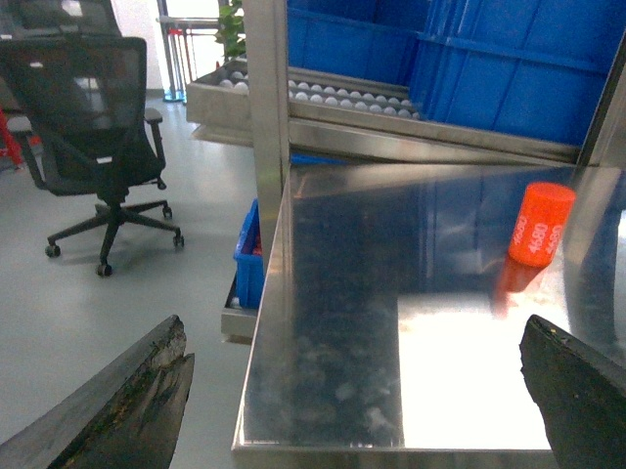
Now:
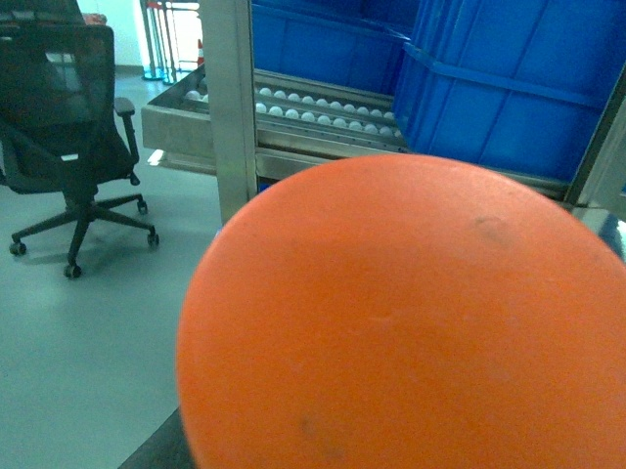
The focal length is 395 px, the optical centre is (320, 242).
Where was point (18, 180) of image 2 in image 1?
[57, 183]
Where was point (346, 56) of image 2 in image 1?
[364, 51]
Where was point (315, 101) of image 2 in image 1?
[336, 91]
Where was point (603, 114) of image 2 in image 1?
[609, 76]
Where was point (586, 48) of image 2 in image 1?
[589, 17]
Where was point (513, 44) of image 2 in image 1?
[520, 17]
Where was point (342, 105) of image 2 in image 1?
[361, 94]
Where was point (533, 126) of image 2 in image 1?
[543, 94]
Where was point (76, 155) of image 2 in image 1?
[110, 158]
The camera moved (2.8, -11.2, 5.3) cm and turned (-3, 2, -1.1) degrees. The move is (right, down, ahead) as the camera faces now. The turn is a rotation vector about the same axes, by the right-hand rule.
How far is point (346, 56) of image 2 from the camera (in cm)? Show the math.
Match in image 1: (364, 51)
Lens distortion: small
With the camera's turn undone = (364, 51) rotated by (3, -2, 1.1) degrees = (355, 26)
Parallax in y = 26 - 56 = -30 px
Pixels from centre = 26 - 242 = -216 px
Depth = (focal length × move down - pixels from centre × move ahead) / parallax = (395 × (-11.2) - (-216) × 5.3) / (-30) = (-4424 - (-1144.8)) / (-30) = -3279.2 / (-30) = 109.3 cm
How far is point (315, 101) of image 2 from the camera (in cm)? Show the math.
Match in image 1: (336, 91)
Lens distortion: small
With the camera's turn undone = (336, 91) rotated by (3, -2, 1.1) degrees = (326, 67)
Parallax in y = 67 - 101 = -34 px
Pixels from centre = 67 - 242 = -175 px
Depth = (focal length × move down - pixels from centre × move ahead) / parallax = (395 × (-11.2) - (-175) × 5.3) / (-34) = (-4424 - (-927.5)) / (-34) = -3496.5 / (-34) = 102.8 cm
